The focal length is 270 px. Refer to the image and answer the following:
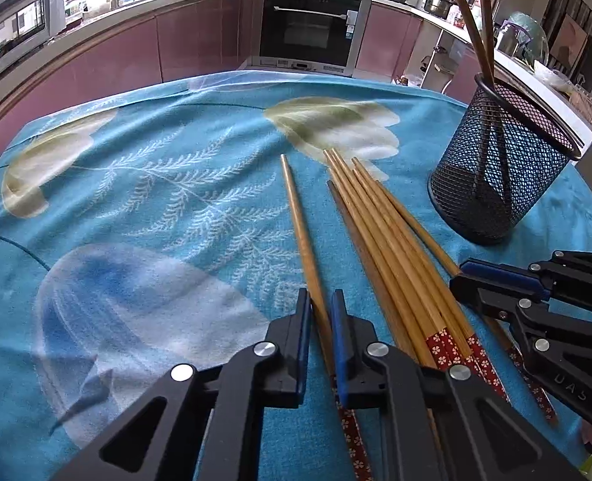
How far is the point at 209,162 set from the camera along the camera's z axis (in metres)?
0.182

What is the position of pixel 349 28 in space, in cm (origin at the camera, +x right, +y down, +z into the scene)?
(38.7, -169.5, 161.7)

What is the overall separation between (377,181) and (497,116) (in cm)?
9.8

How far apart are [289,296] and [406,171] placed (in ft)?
0.462

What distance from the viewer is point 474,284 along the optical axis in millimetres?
125

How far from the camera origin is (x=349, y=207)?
0.544ft

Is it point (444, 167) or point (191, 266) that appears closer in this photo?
point (191, 266)

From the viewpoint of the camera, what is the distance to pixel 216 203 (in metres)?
0.163

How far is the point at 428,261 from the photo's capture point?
0.148 metres

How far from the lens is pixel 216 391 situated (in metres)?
0.068

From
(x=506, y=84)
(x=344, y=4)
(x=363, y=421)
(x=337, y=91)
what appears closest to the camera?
(x=363, y=421)

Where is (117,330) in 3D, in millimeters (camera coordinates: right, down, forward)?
(-93, 47, 110)

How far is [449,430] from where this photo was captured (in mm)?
51

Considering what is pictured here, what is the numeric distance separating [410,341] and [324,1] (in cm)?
232.4

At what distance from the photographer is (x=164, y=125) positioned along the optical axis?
8.00 inches

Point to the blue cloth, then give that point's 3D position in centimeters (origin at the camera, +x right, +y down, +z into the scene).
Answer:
[141, 192], at (-10.7, -3.2, 16.1)

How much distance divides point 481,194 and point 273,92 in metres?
0.211

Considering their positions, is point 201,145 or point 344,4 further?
point 344,4
